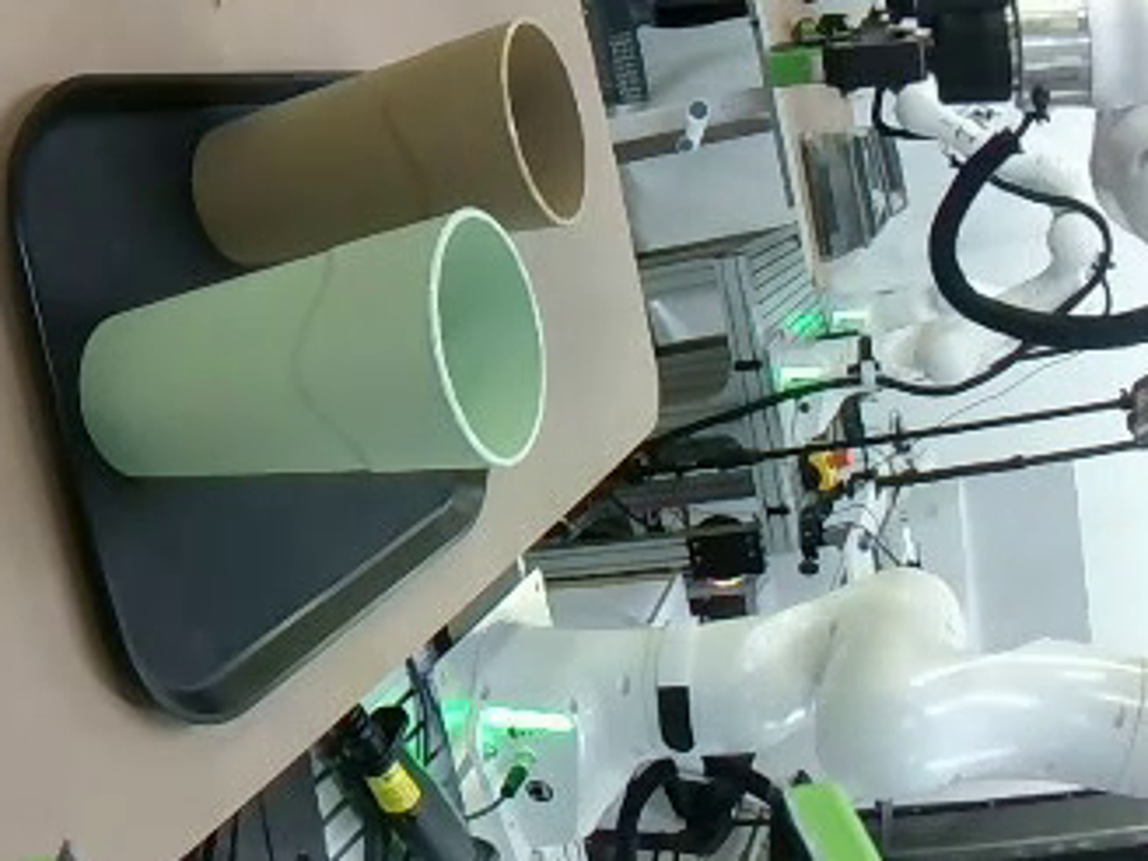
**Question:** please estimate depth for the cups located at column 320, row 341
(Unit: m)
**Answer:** 0.405m

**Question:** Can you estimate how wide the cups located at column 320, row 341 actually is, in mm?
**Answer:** 72mm

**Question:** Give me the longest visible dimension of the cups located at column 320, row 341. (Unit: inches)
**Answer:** 6.7in

